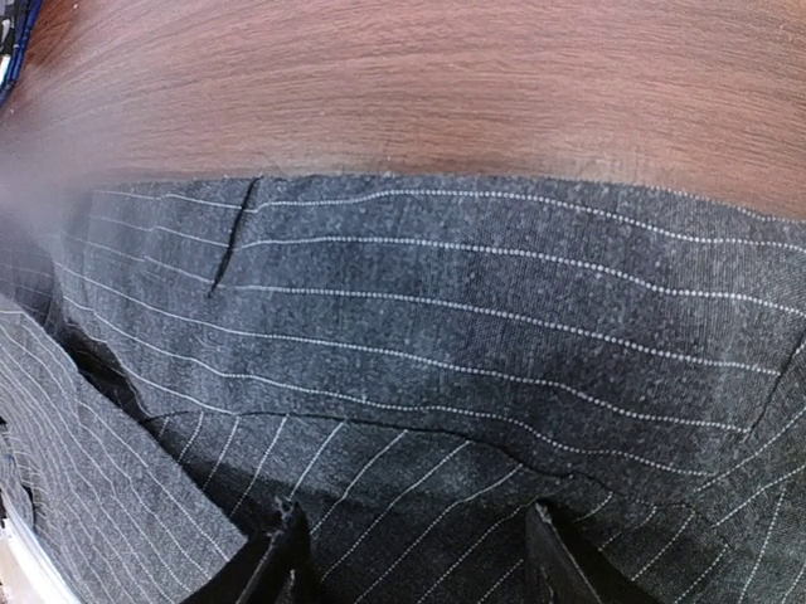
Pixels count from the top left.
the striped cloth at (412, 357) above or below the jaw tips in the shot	Above.
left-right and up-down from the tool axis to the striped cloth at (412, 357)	1 millimeter left / 44 millimeters up.
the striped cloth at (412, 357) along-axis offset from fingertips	8 millimeters.
